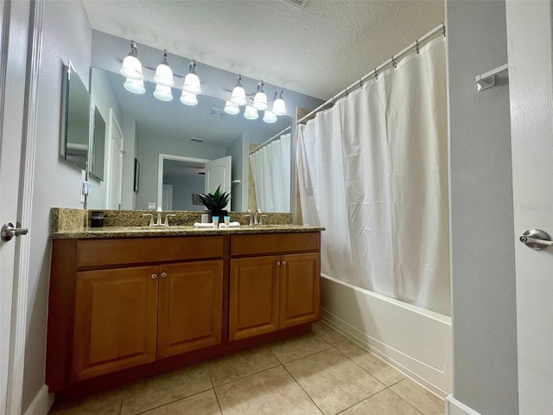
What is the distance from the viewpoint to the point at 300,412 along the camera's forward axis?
3.41 ft

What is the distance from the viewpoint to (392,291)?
148 centimetres

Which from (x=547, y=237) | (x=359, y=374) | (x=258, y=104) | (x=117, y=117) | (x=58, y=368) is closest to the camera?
(x=547, y=237)

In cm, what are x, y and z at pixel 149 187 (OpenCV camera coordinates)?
(-102, -16, 177)

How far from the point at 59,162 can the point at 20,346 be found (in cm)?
80

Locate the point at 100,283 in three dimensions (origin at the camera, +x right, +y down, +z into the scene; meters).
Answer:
(-0.85, 0.36, 1.06)

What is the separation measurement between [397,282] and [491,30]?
1335mm

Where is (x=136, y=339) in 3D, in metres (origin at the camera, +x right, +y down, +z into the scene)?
(-0.72, 0.68, 1.13)

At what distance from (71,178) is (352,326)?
207 cm

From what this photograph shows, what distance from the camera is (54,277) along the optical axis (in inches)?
39.6

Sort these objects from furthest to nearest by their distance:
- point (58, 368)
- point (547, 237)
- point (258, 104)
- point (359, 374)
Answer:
point (258, 104), point (359, 374), point (58, 368), point (547, 237)

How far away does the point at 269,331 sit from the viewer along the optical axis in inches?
58.5

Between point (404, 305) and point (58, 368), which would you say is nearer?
point (58, 368)

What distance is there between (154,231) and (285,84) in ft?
6.27

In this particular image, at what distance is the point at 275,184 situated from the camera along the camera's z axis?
234 cm

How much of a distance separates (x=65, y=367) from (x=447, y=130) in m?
2.21

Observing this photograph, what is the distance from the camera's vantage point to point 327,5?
4.61 ft

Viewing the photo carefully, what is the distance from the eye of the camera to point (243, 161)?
7.07ft

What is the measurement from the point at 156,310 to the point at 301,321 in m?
0.98

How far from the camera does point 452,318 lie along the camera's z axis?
0.98 metres

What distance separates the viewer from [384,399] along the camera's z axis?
43.9 inches

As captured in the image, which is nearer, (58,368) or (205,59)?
(58,368)
